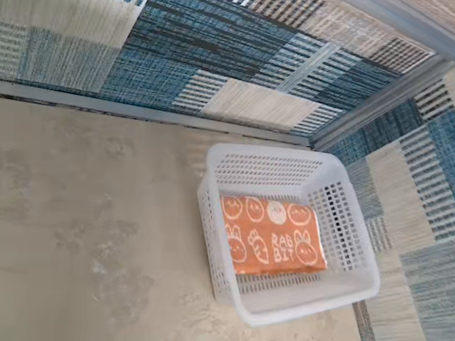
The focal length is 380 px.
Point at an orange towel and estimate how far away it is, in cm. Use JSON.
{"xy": [273, 232], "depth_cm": 72.9}
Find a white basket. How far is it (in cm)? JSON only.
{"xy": [292, 175], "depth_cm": 77.6}
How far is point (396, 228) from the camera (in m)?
0.80
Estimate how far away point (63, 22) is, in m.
0.53
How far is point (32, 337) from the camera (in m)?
0.47
